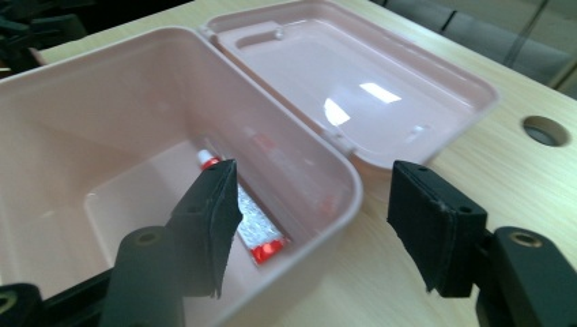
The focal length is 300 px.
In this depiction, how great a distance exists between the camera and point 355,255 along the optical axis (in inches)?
10.07

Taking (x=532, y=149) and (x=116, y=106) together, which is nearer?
(x=116, y=106)

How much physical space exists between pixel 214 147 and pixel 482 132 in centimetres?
30.5

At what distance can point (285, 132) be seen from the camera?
19.2 cm

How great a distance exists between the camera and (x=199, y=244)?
0.235 feet

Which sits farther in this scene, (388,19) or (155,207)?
(388,19)

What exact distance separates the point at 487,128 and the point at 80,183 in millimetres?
435

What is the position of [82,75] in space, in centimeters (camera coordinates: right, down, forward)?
(-15.6, -6.6, 22.2)

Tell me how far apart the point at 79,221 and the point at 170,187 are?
7.9cm

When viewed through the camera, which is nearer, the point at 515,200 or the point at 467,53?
the point at 515,200

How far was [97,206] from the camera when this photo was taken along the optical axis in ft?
0.904

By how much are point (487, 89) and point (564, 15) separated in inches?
41.30

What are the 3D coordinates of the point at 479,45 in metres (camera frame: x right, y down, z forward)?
(0.932, -0.571, 1.427)

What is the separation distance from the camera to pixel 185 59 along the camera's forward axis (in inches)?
10.18

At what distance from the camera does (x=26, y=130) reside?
0.216 meters

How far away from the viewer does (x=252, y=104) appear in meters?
0.211

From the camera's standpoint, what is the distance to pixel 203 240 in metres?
0.071

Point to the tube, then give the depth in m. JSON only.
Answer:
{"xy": [255, 225], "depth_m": 0.253}
